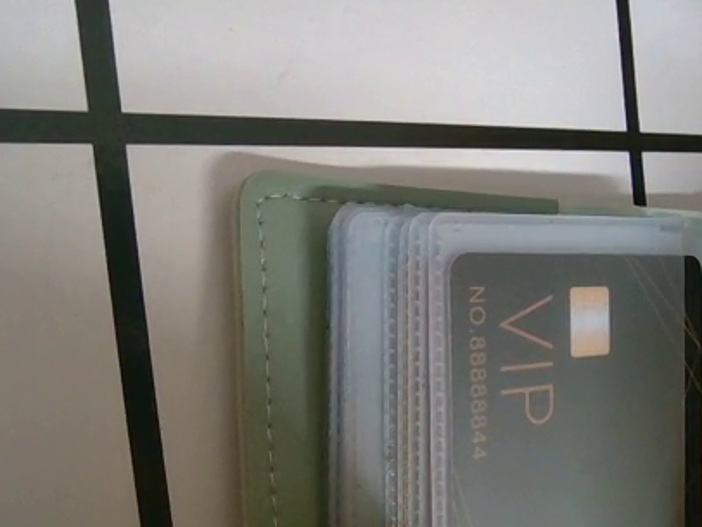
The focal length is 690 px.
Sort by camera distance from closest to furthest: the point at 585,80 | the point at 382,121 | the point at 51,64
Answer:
the point at 51,64 → the point at 382,121 → the point at 585,80

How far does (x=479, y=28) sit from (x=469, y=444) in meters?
0.070

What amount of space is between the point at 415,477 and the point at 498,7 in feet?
0.266

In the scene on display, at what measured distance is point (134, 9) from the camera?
91 mm

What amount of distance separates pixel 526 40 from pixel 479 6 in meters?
0.011

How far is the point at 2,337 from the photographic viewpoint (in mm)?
81

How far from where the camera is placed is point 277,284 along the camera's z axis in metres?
0.096

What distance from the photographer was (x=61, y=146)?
0.086 m

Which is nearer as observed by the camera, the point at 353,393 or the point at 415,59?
the point at 353,393

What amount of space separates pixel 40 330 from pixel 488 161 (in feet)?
0.242

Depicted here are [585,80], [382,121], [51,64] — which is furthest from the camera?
[585,80]

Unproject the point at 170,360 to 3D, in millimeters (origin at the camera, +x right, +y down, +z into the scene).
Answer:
(-23, 13, 90)

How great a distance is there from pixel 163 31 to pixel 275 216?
2.8 cm

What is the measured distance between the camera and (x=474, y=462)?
0.094m

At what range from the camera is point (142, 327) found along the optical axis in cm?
8.8

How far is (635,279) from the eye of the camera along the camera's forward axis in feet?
0.360

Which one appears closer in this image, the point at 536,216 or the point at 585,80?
the point at 536,216

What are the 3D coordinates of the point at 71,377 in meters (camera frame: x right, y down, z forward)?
(-0.034, 0.014, 0.084)

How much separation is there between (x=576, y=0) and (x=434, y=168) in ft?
0.159

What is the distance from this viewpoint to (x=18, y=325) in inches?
3.22

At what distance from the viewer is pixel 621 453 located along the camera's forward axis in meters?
0.107

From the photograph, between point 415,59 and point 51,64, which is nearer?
point 51,64

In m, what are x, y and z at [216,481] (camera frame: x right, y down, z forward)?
(-0.018, 0.029, 0.091)
